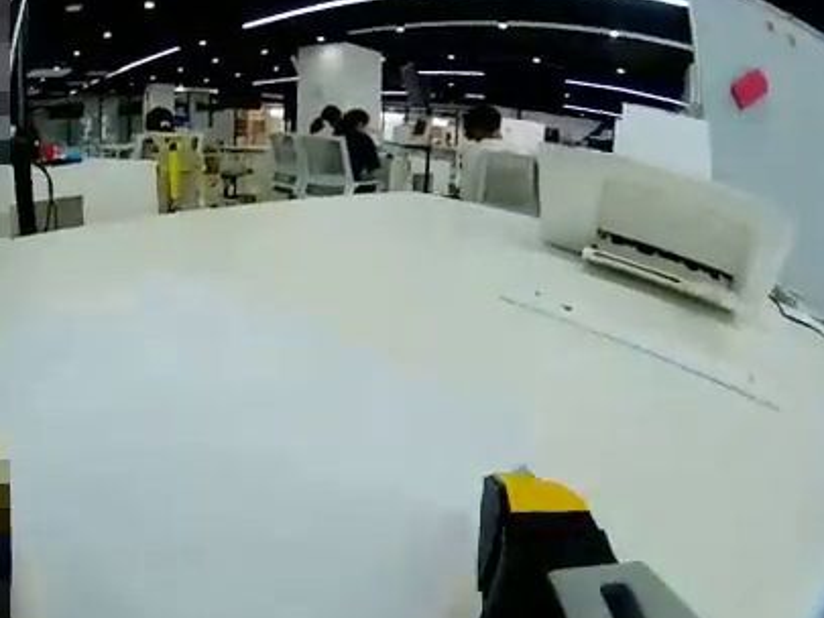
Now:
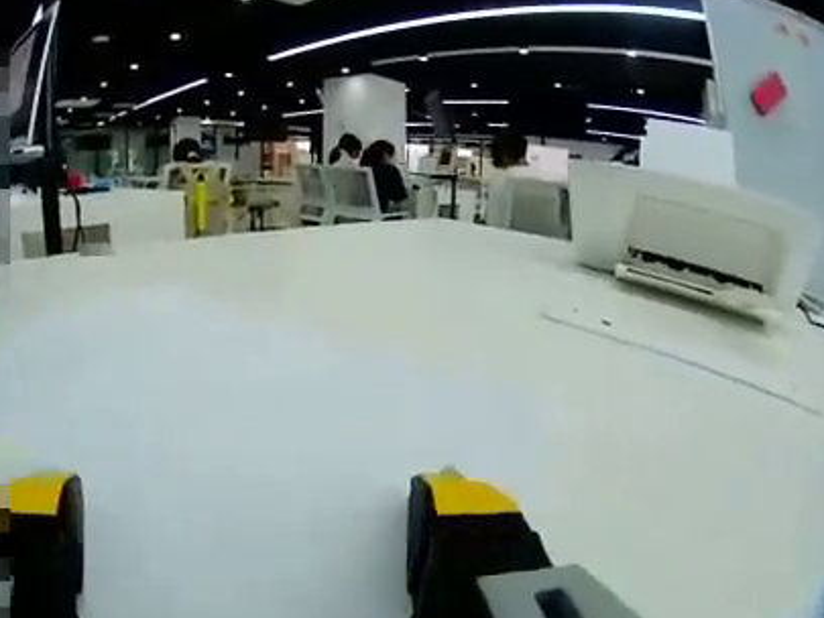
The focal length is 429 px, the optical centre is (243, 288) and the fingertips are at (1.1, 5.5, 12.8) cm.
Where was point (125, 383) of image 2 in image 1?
[102, 372]
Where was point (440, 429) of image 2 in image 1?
[415, 425]
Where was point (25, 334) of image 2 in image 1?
[4, 324]
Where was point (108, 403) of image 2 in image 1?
[87, 394]
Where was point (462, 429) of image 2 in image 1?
[436, 425]
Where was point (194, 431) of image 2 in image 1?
[167, 421]
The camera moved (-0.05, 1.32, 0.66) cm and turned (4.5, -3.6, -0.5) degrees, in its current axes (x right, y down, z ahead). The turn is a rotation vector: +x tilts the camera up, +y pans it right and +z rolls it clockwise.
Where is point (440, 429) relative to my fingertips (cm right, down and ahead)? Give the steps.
Match in image 1: (415, 425)
Lens distortion: too large to triangulate
Depth by eye ≈ 15.2 cm
Right of the camera ≈ 7.9 cm
Down from the camera ≈ 5.7 cm
From the fingertips = (right, down, depth) - fingertips = (7.9, 5.7, 15.2) - (1.1, 5.5, 12.8) = (6.8, 0.2, 2.4) cm
Would closing now pinch that exact spot? no
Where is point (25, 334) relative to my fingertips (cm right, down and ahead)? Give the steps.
Match in image 1: (4, 324)
Lens distortion: large, but it has little effect on this depth
With the camera's turn undone = (4, 324) rotated by (-4.5, 3.6, 0.5) degrees = (36, 355)
Parallax in y = 355 - 334 = 21 px
Pixels from centre = 355 - 288 = 67 px
Depth = (focal length · move down - pixels from centre · move ahead) / parallax = (429 · 1.32 - 67 · 0.66) / 21 = (566.28 - 44.22) / 21 = 522.06 / 21 = 24.9 cm
Right of the camera ≈ -14.0 cm
Down from the camera ≈ 3.0 cm
From the fingertips = (right, down, depth) - fingertips = (-14.0, 3.0, 24.9) - (1.1, 5.5, 12.8) = (-15.1, -2.5, 12.1) cm
Would closing now pinch that exact spot? no
